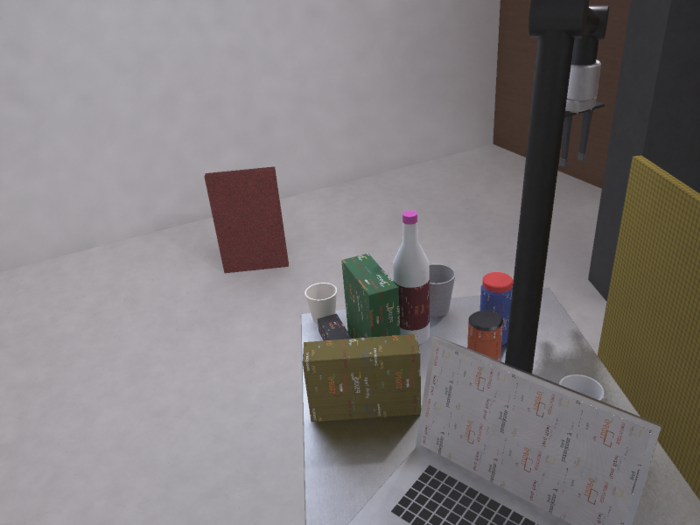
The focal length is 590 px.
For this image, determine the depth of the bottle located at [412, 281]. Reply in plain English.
1208 millimeters or so.
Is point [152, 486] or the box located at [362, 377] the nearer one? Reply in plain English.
Looks like the box located at [362, 377].
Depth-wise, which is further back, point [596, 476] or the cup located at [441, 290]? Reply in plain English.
I think the cup located at [441, 290].
